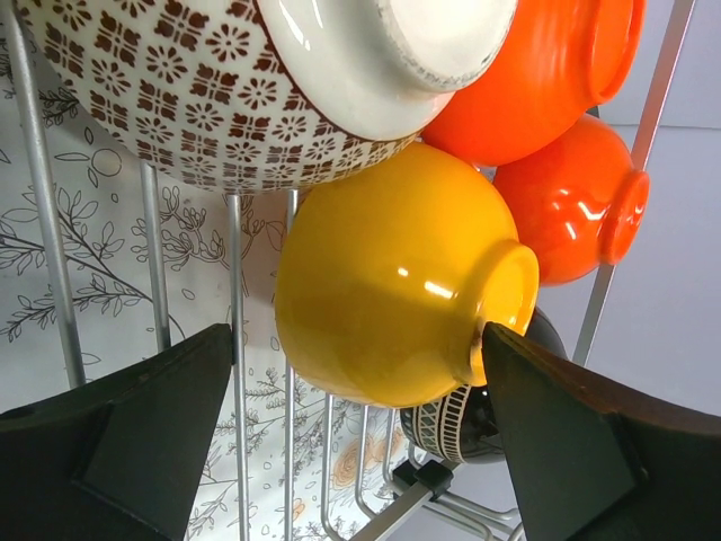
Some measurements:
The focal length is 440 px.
Input: how far r the fingers from the dish rack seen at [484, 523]
Output: roughly 0.162 meters
